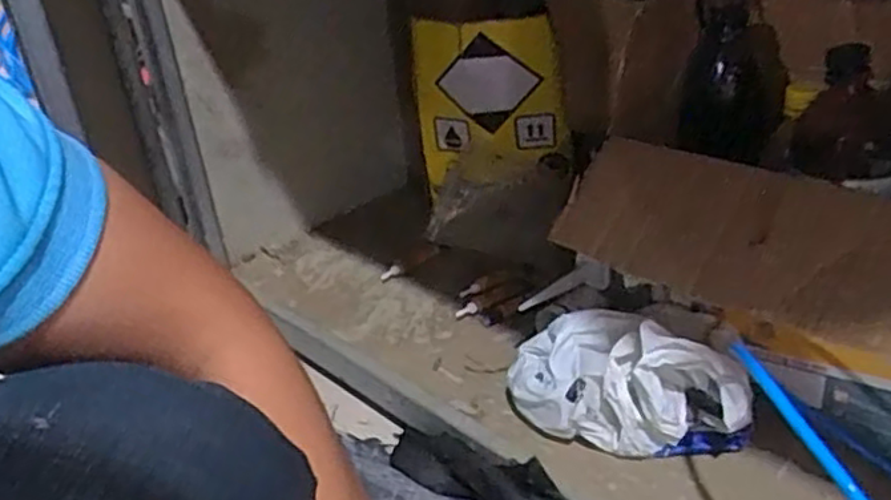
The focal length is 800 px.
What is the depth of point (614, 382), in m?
0.66
